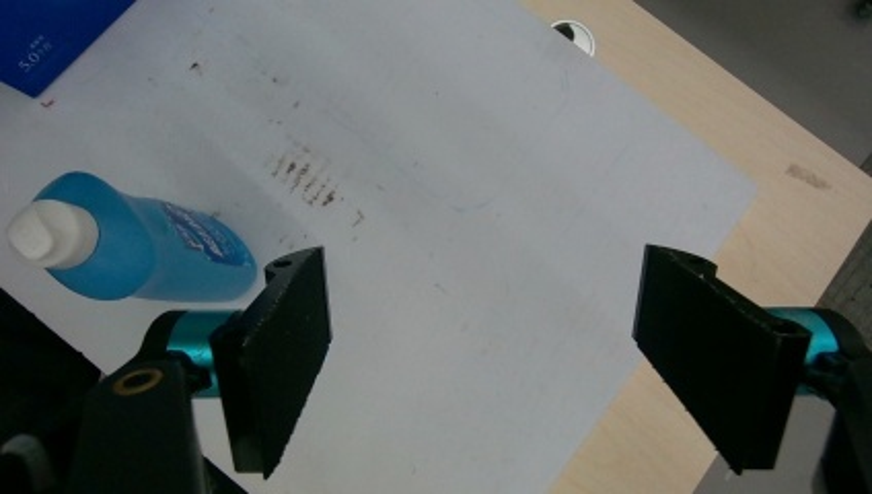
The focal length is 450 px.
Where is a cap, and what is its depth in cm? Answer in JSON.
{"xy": [52, 231], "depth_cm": 20.2}
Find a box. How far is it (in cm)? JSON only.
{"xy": [50, 27], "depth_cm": 37.7}
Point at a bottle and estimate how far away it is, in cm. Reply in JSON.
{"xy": [120, 243], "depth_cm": 23.1}
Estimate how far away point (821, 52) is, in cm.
119.4
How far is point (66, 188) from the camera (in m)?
0.234
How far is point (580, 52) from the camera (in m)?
0.434
